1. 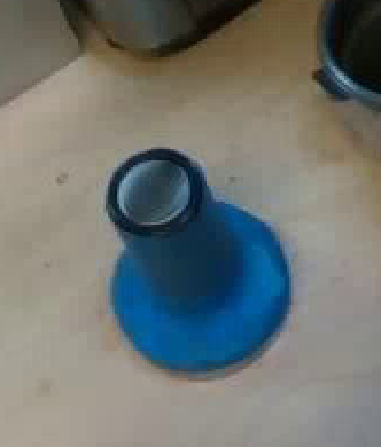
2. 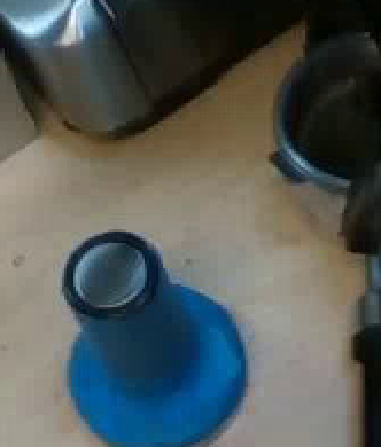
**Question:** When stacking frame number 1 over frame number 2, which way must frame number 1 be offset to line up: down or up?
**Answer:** Down.

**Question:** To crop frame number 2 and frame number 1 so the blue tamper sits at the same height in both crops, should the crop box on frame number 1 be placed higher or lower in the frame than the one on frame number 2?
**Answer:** Higher.

